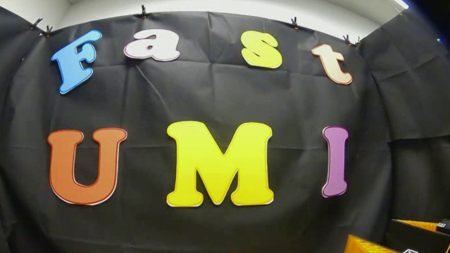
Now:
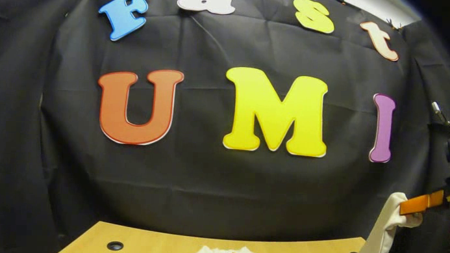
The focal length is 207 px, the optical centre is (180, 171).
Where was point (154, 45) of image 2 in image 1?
[100, 99]
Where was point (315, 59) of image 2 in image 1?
[259, 101]
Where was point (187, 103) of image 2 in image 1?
[131, 162]
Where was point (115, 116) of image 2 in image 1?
[64, 176]
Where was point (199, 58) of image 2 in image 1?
[141, 113]
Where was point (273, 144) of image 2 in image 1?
[217, 198]
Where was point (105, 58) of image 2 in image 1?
[54, 112]
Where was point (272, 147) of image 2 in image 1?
[216, 201]
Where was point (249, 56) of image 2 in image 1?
[190, 108]
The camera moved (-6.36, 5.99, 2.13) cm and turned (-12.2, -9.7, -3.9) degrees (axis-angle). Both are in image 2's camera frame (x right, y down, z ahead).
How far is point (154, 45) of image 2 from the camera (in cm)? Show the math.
Match in image 1: (100, 99)
Lens distortion: too large to triangulate
Depth by eye ≈ 59.6 cm
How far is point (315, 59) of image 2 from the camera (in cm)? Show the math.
Match in image 1: (259, 101)
Lens distortion: too large to triangulate
Depth by eye ≈ 48.7 cm
